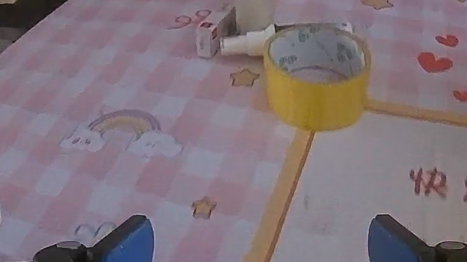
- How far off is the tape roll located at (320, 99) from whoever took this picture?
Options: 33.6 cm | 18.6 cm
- 33.6 cm
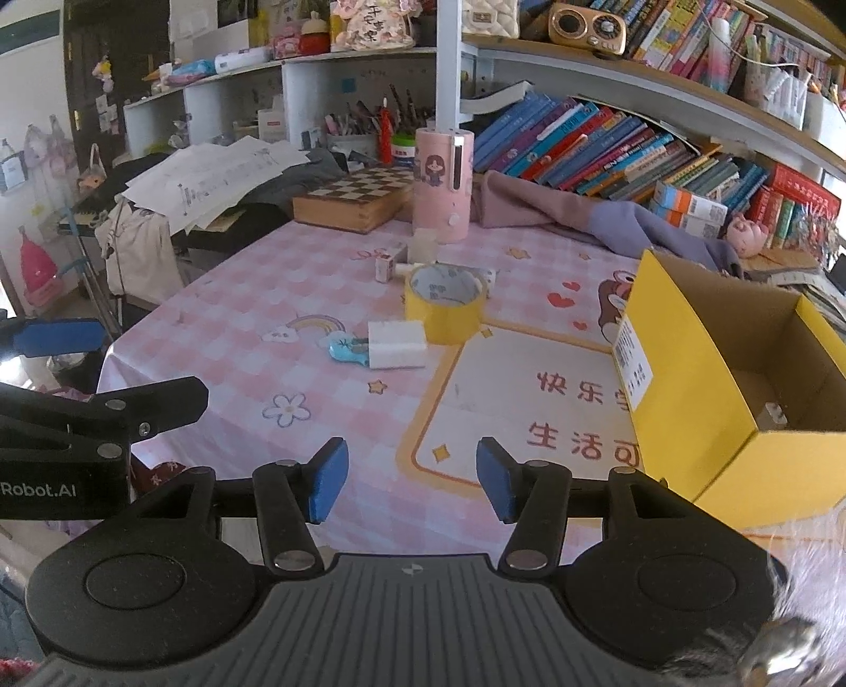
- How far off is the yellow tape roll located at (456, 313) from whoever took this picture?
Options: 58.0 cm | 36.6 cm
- 36.6 cm
